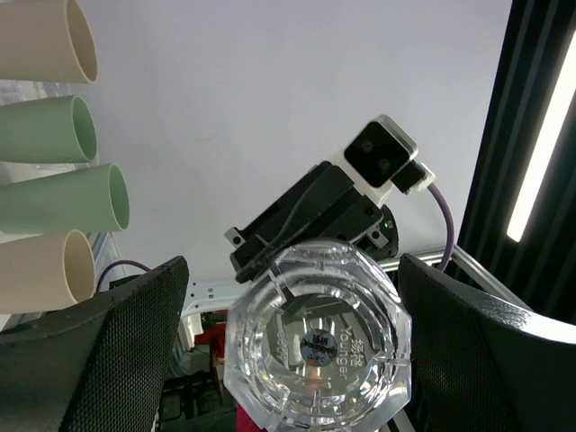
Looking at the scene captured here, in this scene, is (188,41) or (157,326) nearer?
(157,326)

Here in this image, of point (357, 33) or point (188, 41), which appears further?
point (357, 33)

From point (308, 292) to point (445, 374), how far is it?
4.7 cm

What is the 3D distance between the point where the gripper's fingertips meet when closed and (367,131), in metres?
0.154

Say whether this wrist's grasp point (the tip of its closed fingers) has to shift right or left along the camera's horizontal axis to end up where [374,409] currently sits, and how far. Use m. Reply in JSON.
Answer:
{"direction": "right", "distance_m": 0.029}

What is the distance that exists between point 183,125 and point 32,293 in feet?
1.573

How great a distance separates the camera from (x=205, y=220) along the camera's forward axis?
2.765 ft

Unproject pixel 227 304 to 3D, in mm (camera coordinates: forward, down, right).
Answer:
(567, 141, -106)

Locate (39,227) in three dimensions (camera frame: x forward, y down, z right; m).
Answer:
(0.407, 0.012, -0.296)

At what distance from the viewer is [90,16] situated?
23.30 inches

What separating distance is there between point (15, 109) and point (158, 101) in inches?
12.85

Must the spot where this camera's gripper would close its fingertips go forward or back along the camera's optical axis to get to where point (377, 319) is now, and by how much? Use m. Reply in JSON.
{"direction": "back", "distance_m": 0.032}

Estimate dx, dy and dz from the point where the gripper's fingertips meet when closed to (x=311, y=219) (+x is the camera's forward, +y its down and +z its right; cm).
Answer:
(8.0, -1.7, 1.4)

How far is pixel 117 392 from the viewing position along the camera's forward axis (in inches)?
3.58

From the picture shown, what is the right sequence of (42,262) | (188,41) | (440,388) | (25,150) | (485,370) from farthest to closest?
(188,41), (25,150), (42,262), (440,388), (485,370)

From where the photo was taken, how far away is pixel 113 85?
25.68 inches

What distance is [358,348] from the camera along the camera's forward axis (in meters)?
0.119

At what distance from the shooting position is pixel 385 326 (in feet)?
0.385

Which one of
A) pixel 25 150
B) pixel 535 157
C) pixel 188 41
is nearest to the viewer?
pixel 25 150

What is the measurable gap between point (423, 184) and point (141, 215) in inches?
27.02

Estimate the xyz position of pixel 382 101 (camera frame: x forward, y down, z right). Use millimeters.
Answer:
(791, -261, 202)

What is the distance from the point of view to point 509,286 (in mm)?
2480

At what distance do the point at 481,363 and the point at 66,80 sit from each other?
0.454m

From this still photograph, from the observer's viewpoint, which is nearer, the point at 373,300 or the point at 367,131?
the point at 373,300

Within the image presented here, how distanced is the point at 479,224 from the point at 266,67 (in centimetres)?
247.9

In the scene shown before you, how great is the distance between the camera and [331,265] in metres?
0.125

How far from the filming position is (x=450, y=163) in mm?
920
